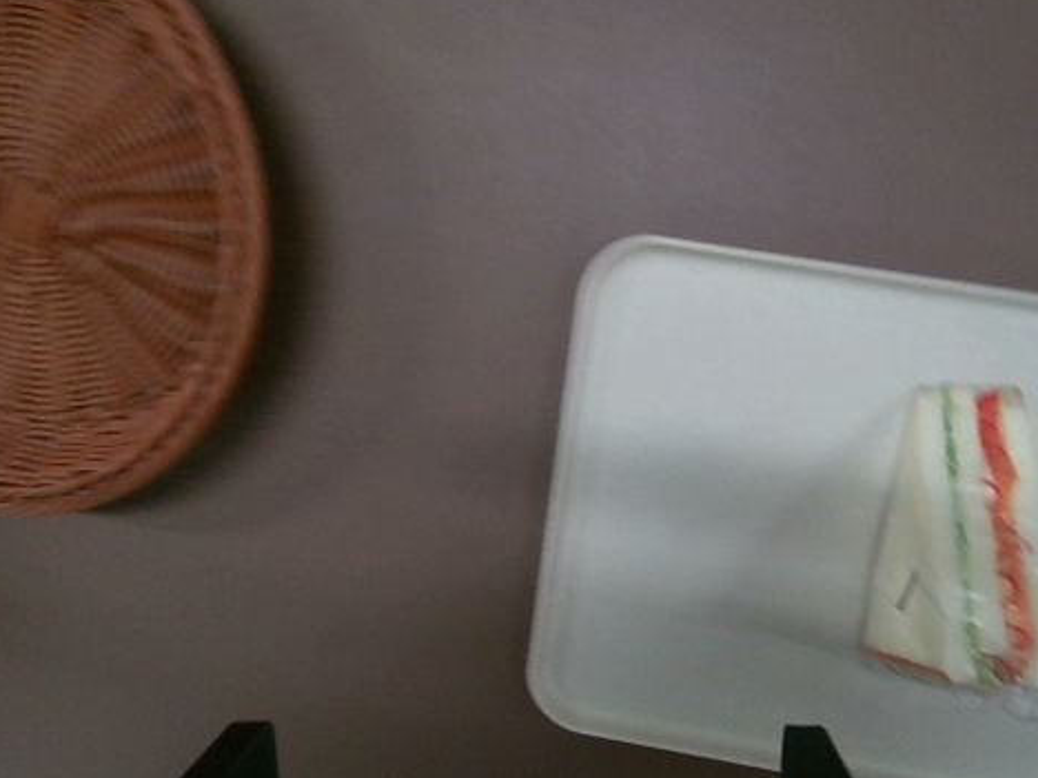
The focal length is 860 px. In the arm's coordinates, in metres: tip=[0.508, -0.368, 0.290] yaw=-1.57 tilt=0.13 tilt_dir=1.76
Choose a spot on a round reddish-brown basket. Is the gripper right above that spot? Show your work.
Round reddish-brown basket: pixel (78, 220)
Going straight down, the gripper lands at: (644, 456)
Error right in the picture: about -0.288 m
Error up in the picture: about 0.123 m
Picture right, in the arm's axes = (cos(yaw), sin(yaw)) = (cos(-1.57), sin(-1.57)) = (0.001, -1.000)
Picture up, in the arm's axes = (-sin(yaw), cos(yaw)) = (1.000, 0.001)
Move = error right * picture right + error up * picture up = -0.288 * (0.001, -1.000) + 0.123 * (1.000, 0.001) = (0.123, 0.288) m
Target = tip + move = (0.508, -0.368) + (0.123, 0.288) = (0.631, -0.080) m
Length of the move = sqrt(0.123^2 + 0.288^2) = 0.313 m
Lined up (within 0.02 m)? 0.313 >= 0.02, so no
